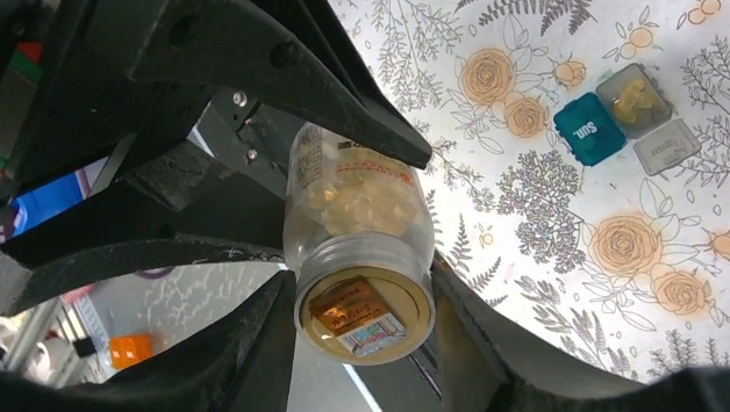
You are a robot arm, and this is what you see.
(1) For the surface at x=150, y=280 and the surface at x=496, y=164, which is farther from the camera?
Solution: surface at x=150, y=280
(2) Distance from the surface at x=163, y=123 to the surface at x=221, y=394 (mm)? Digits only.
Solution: 118
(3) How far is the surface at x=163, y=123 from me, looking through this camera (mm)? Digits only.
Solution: 166
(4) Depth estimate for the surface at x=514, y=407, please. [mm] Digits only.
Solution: 66
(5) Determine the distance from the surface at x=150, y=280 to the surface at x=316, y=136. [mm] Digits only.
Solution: 510
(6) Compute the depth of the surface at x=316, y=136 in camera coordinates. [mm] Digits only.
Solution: 183
